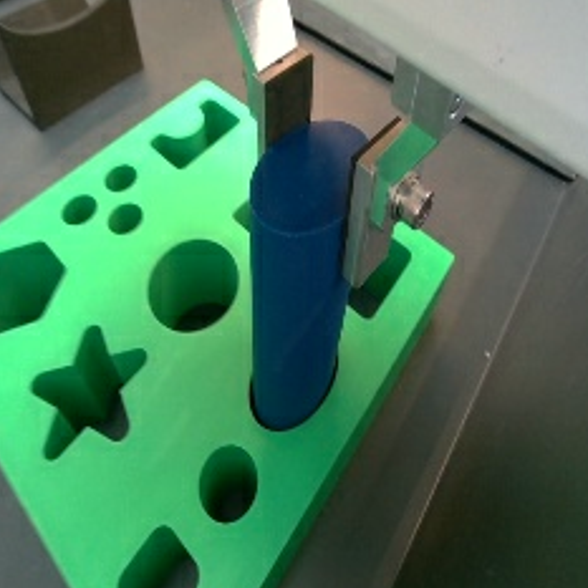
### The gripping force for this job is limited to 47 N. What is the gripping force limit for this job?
47 N

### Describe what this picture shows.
A metal gripper holds a blue rounded peg in a hole of a green board that has several other shaped cutouts, on a grey surface.

### Is the star seen at column 87, row 389 in front of the hexagon seen at column 23, row 281, as seen from the camera? True or false?
True

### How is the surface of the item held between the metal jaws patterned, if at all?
It is a plain, solid colour with no printed pattern.

### Which of these is closer to the viewer: pixel column 334, row 150 or the large circle seen at column 198, row 281? Tell me briefly.
Pixel column 334, row 150, by the look of it.

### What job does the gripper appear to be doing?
It appears to be inserting a peg into, or removing it from, a matching hole in a board.

